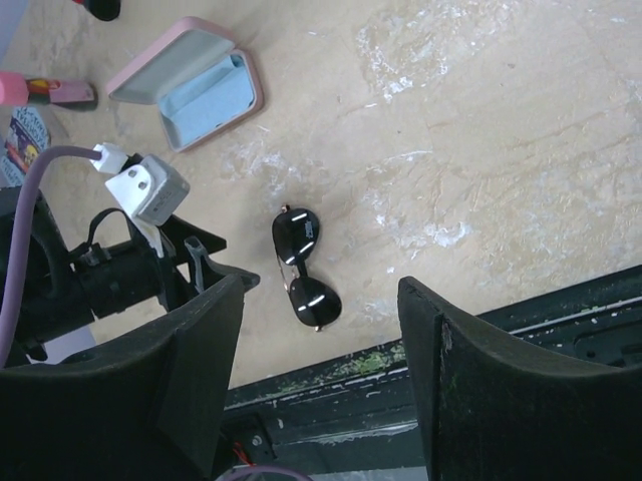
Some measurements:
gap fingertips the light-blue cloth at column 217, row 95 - 39.8 cm.
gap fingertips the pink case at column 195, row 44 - 36.8 cm.
